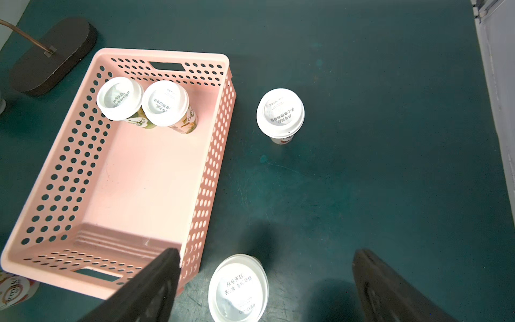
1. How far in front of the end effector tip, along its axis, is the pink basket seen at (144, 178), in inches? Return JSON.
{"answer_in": 8.9}
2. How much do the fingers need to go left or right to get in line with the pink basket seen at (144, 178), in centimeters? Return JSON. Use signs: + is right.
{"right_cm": -22.5}
